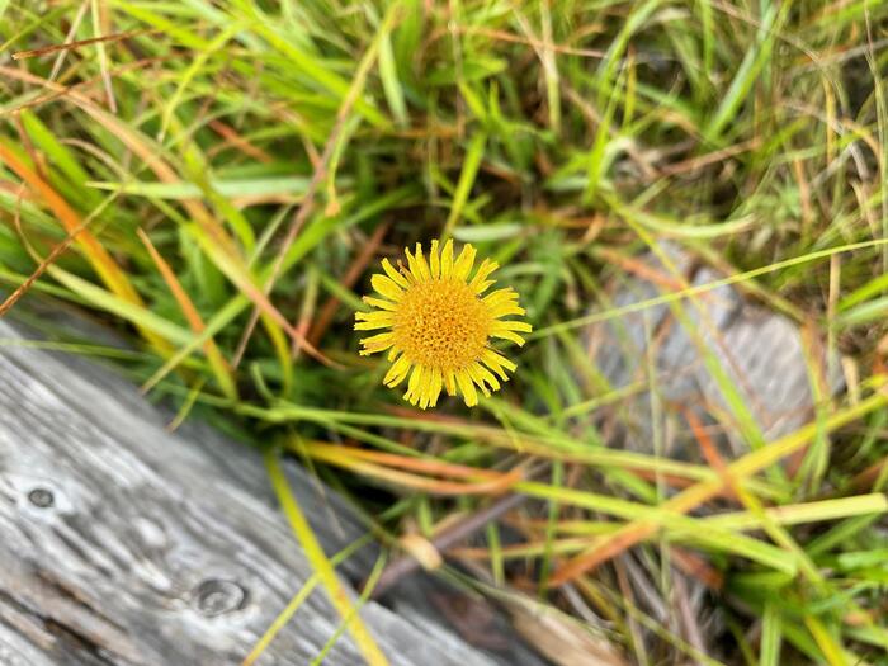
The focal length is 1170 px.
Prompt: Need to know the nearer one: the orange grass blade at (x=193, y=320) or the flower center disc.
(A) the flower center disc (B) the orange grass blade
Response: A

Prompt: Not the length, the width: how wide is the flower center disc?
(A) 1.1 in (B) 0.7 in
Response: B

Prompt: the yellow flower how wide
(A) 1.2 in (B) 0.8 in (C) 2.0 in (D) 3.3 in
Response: A

